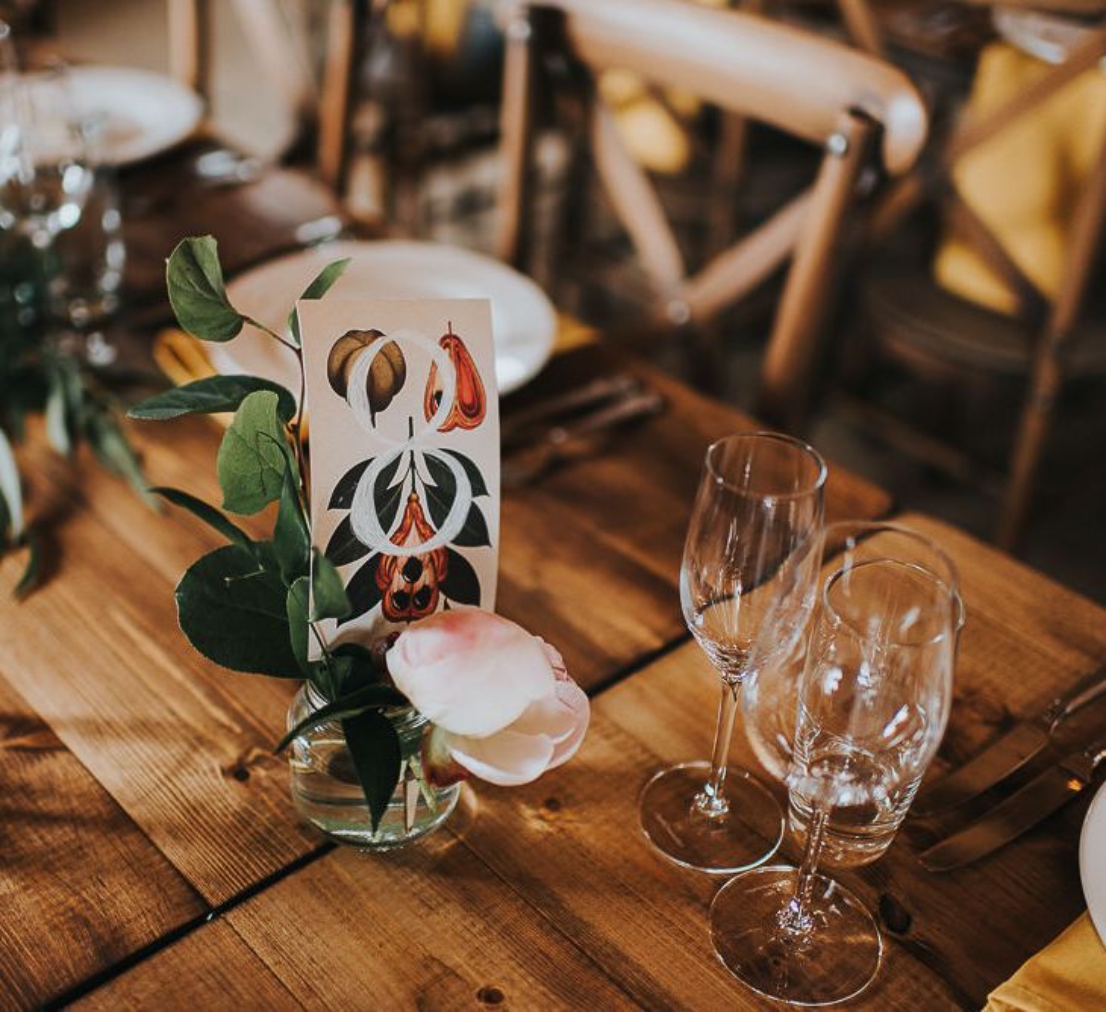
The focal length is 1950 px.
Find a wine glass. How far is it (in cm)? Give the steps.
Position in the image: (847, 770)
Edges: (777, 997), (911, 564)
Size in pixels = sqrt((911 - 777)^2 + (997 - 564)^2) = 453 px
Real size ≈ 20.6 cm
Distance from the camera = focal length * real size / size in pixels = 1950 * 20.6 / 453 = 88.7 cm
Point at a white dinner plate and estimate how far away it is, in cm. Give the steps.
Position in the image: (391, 282)
Edges: (231, 300), (549, 300)
Size in pixels = 549 - 231 = 318 px
Real size ≈ 21.7 cm
Distance from the camera = focal length * real size / size in pixels = 1950 * 21.7 / 318 = 133.1 cm
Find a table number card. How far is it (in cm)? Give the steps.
Position in the image: (402, 456)
Edges: (396, 302), (411, 620)
Size in pixels = sqrt((411 - 396)^2 + (620 - 302)^2) = 318 px
Real size ≈ 14.2 cm
Distance from the camera = focal length * real size / size in pixels = 1950 * 14.2 / 318 = 87.1 cm
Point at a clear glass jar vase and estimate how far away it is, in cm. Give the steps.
Position in the image: (344, 791)
Edges: (288, 726), (438, 826)
Size in pixels = sqrt((438 - 288)^2 + (826 - 726)^2) = 180 px
Real size ≈ 8.5 cm
Distance from the camera = focal length * real size / size in pixels = 1950 * 8.5 / 180 = 92.1 cm
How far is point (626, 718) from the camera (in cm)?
100.9
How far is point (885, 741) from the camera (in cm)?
88.2
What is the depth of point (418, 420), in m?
0.868
